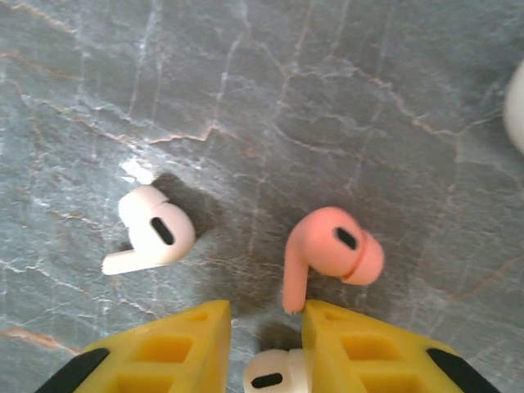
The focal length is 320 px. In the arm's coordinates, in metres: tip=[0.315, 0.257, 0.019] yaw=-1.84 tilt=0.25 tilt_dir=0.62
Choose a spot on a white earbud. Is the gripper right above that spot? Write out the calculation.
White earbud: at (273, 378)
Going straight down, the gripper lands at: (267, 310)
Gap right in the picture ≈ 0.003 m
Gap up in the picture ≈ -0.018 m
Picture right, in the arm's axes = (cos(yaw), sin(yaw)) = (cos(-1.84), sin(-1.84)) = (-0.266, -0.964)
Picture up, in the arm's axes = (-sin(yaw), cos(yaw)) = (0.964, -0.266)
Move = gap right * picture right + gap up * picture up = 0.003 * (-0.266, -0.964) + (-0.018) * (0.964, -0.266) = (-0.018, 0.002) m
Goal = tip + move = (0.315, 0.257) + (-0.018, 0.002) = (0.297, 0.259) m
Length of the move = sqrt((-0.018)^2 + 0.002^2) = 0.018 m
Lined up (within 0.02 m)? 0.018 < 0.02, so yes
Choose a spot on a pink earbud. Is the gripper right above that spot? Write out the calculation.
Pink earbud: at (331, 252)
Going straight down, the gripper lands at: (267, 310)
Gap right in the picture ≈ 0.017 m
Gap up in the picture ≈ 0.026 m
Picture right, in the arm's axes = (cos(yaw), sin(yaw)) = (cos(-1.84), sin(-1.84)) = (-0.266, -0.964)
Picture up, in the arm's axes = (-sin(yaw), cos(yaw)) = (0.964, -0.266)
Move = gap right * picture right + gap up * picture up = 0.017 * (-0.266, -0.964) + 0.026 * (0.964, -0.266) = (0.021, -0.023) m
Goal = tip + move = (0.315, 0.257) + (0.021, -0.023) = (0.336, 0.234) m
Length of the move = sqrt(0.021^2 + (-0.023)^2) = 0.031 m
Lined up (within 0.02 m)? 0.031 >= 0.02, so no
